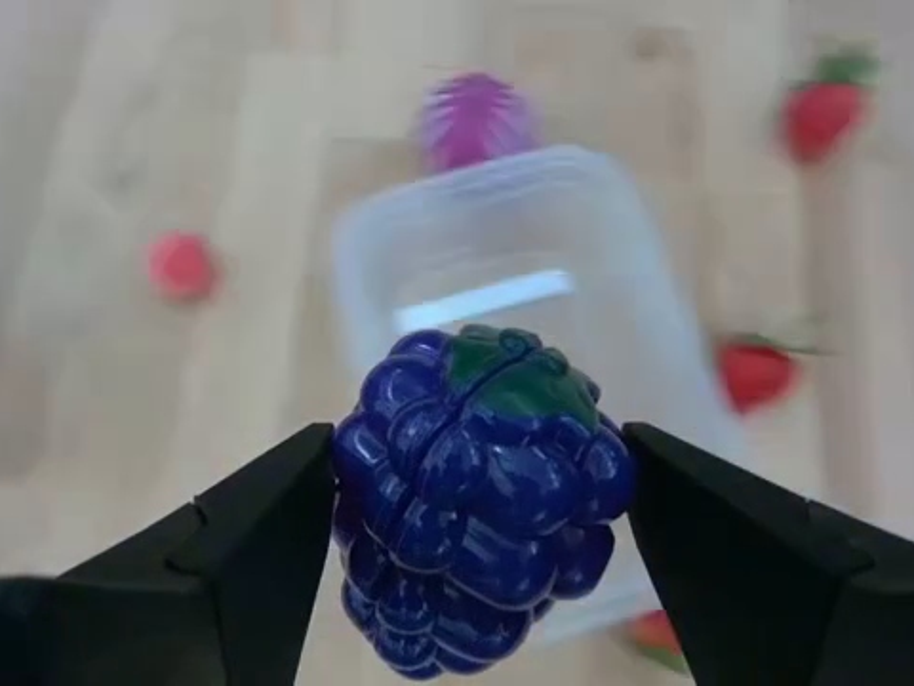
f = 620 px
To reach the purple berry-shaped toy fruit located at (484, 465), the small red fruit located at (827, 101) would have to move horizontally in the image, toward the left.
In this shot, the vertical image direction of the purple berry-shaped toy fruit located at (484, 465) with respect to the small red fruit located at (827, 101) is down.
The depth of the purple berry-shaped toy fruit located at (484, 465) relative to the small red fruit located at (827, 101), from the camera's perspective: closer.
